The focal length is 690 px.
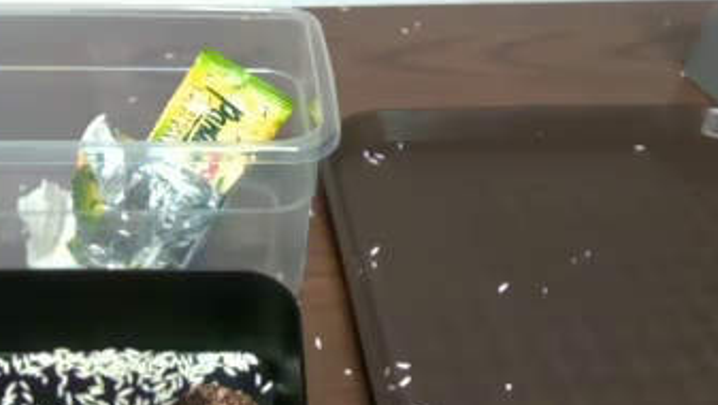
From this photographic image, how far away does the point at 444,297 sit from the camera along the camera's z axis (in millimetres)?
334

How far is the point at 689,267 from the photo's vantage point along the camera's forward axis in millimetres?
369

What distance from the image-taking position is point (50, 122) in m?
0.362

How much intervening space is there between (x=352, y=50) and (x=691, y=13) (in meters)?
0.330

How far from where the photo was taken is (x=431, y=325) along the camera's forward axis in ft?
1.046

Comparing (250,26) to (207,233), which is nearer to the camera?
(207,233)

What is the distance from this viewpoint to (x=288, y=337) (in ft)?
0.912

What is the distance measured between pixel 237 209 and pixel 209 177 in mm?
19

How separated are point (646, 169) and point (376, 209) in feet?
0.573

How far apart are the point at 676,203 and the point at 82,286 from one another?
32.6 cm

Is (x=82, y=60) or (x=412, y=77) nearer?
(x=82, y=60)

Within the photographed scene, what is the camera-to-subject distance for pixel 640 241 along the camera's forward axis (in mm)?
383

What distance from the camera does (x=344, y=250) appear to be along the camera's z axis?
347mm

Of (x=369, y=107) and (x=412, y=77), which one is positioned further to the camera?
(x=412, y=77)

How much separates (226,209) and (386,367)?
97 mm

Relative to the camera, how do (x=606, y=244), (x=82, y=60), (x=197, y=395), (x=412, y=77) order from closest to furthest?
(x=197, y=395)
(x=82, y=60)
(x=606, y=244)
(x=412, y=77)

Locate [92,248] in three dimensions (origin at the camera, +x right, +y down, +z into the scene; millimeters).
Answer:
(-107, 18, 268)

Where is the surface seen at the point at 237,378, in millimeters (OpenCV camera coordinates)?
(-51, 73, 281)

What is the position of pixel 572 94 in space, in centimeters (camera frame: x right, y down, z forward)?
(15.0, -7.7, 51.7)

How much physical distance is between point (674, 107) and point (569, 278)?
19.3cm

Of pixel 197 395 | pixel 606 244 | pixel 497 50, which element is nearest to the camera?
pixel 197 395

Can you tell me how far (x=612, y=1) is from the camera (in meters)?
0.671

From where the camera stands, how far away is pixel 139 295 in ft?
0.907
